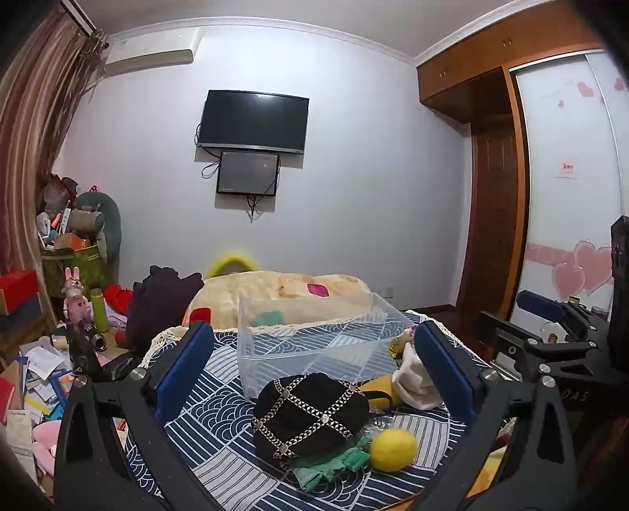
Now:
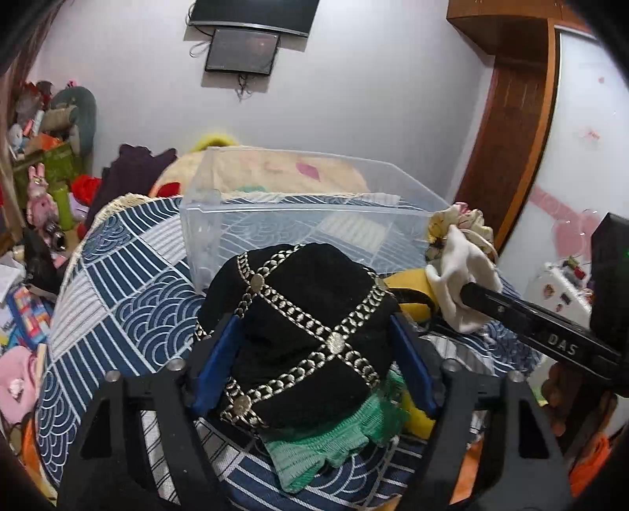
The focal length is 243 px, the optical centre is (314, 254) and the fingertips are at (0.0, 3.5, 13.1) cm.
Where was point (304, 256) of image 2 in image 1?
[309, 380]
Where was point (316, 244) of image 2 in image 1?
[315, 374]
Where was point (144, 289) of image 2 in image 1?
[209, 398]
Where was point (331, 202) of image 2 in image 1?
[333, 329]
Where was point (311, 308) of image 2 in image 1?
[313, 404]
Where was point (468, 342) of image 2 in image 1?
[430, 415]
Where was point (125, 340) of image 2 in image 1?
[202, 427]
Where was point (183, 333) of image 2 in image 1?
[241, 423]
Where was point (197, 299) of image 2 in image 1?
[247, 404]
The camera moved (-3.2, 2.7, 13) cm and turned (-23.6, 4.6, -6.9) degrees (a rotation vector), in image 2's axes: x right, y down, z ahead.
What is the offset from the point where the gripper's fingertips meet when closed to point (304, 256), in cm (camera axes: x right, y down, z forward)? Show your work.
Match in image 1: (309, 380)
Lens distortion: too large to triangulate
Depth by eye ~ 11.6 cm
Right of the camera = (x - centre x) * depth / focal length = (304 - 314) * 11.6 / 243 = -0.5 cm
Down from the camera = (y - centre y) * depth / focal length = (256 - 254) * 11.6 / 243 = 0.1 cm
Offset = (right, down, depth) - fingertips = (-0.5, 0.1, 11.6) - (0.0, 3.5, 13.1) = (-0.5, -3.4, -1.5) cm
Would the fingertips close on that exact spot? no
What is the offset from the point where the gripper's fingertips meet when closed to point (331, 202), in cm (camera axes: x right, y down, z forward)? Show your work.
Match in image 1: (333, 329)
Lens distortion: too large to triangulate
Depth by eye ~ 34.5 cm
Right of the camera ~ 2.4 cm
Down from the camera ~ -7.6 cm
Offset = (right, down, depth) - fingertips = (2.4, -7.6, 34.5) - (0.0, 3.5, 13.1) = (2.4, -11.1, 21.4) cm
Would the fingertips close on that exact spot? no
